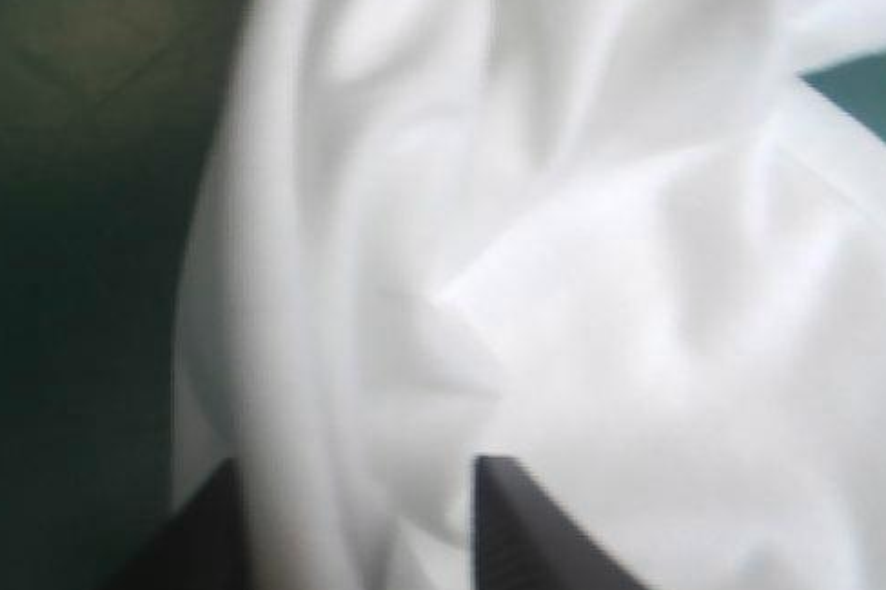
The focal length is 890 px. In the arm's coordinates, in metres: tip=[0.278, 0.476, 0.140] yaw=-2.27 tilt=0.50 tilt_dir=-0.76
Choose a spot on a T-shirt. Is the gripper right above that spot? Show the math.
T-shirt: at (594, 255)
Spot straight below the gripper: (355, 494)
Offset right in the picture ≈ 0.048 m
Offset up in the picture ≈ 0.047 m
Picture right, in the arm's axes = (cos(yaw), sin(yaw)) = (cos(-2.27), sin(-2.27)) = (-0.644, -0.765)
Picture up, in the arm's axes = (-sin(yaw), cos(yaw)) = (0.765, -0.644)
Move = offset right * picture right + offset up * picture up = 0.048 * (-0.644, -0.765) + 0.047 * (0.765, -0.644) = (0.005, -0.067) m
Target = tip + move = (0.278, 0.476) + (0.005, -0.067) = (0.283, 0.409) m
Length of the move = sqrt(0.005^2 + (-0.067)^2) = 0.067 m
Lined up (within 0.02 m)? 0.067 >= 0.02, so no
